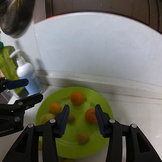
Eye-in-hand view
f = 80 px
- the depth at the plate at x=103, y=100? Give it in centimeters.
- 21.8 cm
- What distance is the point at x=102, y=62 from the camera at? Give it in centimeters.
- 20.9 cm
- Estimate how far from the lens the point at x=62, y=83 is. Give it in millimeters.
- 284 mm
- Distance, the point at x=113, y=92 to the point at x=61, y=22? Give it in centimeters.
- 27.1 cm
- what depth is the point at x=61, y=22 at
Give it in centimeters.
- 15.2 cm
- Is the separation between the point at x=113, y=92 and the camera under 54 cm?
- yes
